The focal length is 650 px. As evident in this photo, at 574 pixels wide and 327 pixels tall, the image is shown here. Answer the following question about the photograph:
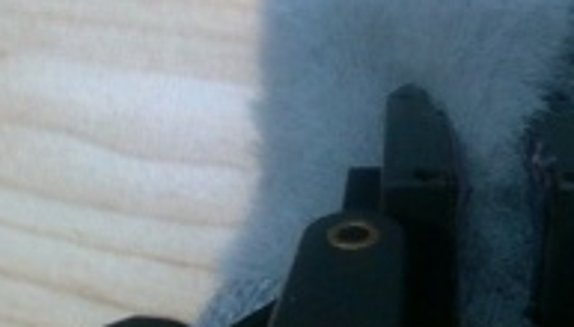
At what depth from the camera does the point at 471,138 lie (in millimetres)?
100

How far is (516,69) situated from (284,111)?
43 millimetres

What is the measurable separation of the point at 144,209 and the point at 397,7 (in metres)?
0.064

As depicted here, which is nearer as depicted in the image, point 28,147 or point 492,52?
point 492,52

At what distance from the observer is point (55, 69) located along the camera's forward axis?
15.4cm

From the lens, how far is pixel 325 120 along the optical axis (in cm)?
11.7

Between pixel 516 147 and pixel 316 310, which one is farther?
pixel 516 147

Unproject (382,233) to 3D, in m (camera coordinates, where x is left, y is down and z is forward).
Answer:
(-0.011, 0.008, 0.074)

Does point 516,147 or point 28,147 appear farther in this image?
point 28,147

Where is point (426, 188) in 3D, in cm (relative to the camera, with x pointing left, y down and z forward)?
(-1.7, 0.3, 7.7)

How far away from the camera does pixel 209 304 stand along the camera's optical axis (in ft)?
0.362

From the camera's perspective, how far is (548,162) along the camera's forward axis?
0.257 ft

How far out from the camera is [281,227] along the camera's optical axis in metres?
0.107

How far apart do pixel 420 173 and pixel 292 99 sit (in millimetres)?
47

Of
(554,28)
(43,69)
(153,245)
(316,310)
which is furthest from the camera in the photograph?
(43,69)

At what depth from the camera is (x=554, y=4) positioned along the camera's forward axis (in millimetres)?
112

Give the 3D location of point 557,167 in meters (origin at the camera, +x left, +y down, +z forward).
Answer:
(-0.034, 0.001, 0.077)

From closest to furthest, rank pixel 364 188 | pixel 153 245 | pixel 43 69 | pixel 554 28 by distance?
pixel 364 188 → pixel 554 28 → pixel 153 245 → pixel 43 69

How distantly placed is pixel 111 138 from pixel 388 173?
0.079 m

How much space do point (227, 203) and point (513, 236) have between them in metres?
0.059

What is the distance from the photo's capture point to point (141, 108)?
14.5 centimetres

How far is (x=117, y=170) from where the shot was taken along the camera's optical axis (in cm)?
14.0
